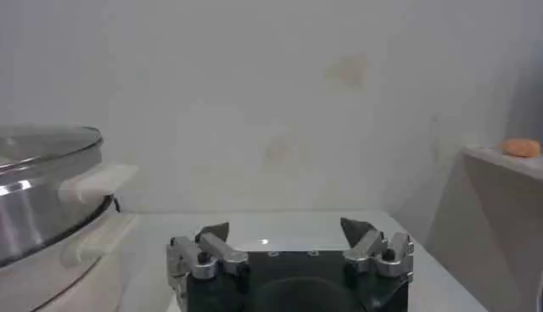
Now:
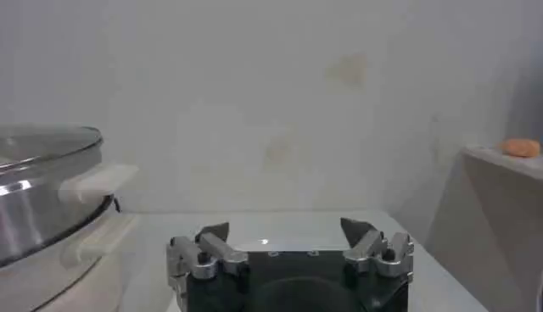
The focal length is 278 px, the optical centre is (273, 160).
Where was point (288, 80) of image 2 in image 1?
[393, 131]
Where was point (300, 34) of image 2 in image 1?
[409, 83]
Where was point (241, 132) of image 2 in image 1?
[337, 184]
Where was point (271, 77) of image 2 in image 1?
[374, 128]
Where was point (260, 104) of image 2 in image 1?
[359, 156]
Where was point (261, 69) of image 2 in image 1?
[364, 119]
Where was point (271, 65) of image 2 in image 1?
[375, 115]
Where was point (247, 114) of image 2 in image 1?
[345, 165]
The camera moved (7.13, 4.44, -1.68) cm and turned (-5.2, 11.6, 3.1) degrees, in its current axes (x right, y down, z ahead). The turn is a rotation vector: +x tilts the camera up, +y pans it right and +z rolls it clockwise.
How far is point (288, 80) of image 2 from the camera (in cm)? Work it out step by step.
In image 1: (393, 131)
Lens distortion: small
Corrected for the turn = (393, 131) rotated by (5.2, -11.6, -3.1) degrees = (330, 103)
Disparity in x = 330 - 288 = 42 px
Pixels from centre = 330 - 273 = 57 px
Depth = (focal length * move right - pixels from centre * move ahead) / disparity = (278 * 7.13 - 57 * (-1.68)) / 42 = (1982.14 - (-95.76)) / 42 = 2077.9 / 42 = 49.5 cm
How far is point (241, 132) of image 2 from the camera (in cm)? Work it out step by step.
In image 1: (337, 184)
Lens distortion: small
Corrected for the turn = (337, 184) rotated by (5.2, -11.6, -3.1) degrees = (280, 156)
Disparity in x = 280 - 241 = 39 px
Pixels from centre = 280 - 273 = 7 px
Depth = (focal length * move right - pixels from centre * move ahead) / disparity = (278 * 7.13 - 7 * (-1.68)) / 39 = (1982.14 - (-11.76)) / 39 = 1993.9 / 39 = 51.1 cm
